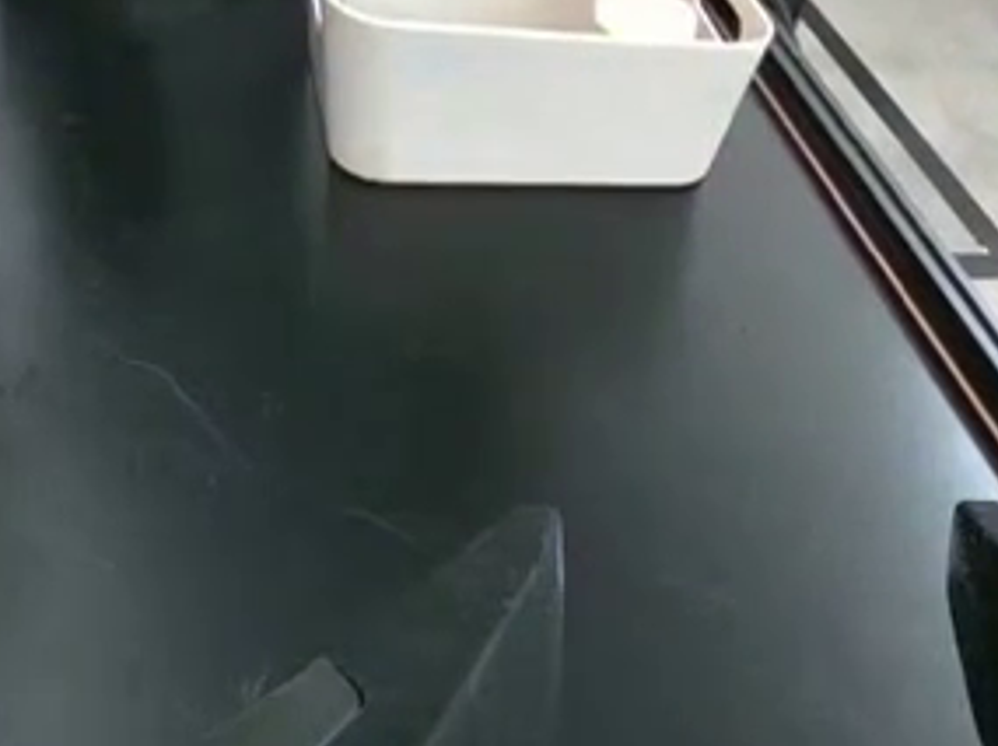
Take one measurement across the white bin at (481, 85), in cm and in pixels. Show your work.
Actual size ≈ 18.1 cm
Opposite edges: (314, 9), (746, 81)
Size in the image = sqrt((746 - 314)^2 + (81 - 9)^2) = 438 px
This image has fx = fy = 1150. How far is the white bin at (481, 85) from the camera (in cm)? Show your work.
Distance from the camera = focal length * actual size / size in the image = 1150 * 18.1 / 438 = 47.5 cm
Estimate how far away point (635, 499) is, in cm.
40.1
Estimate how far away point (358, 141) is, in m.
0.47
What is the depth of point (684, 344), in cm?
46.6
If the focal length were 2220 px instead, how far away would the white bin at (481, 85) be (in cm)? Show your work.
Distance from the camera = focal length * actual size / size in the image = 2220 * 18.1 / 438 = 91.7 cm
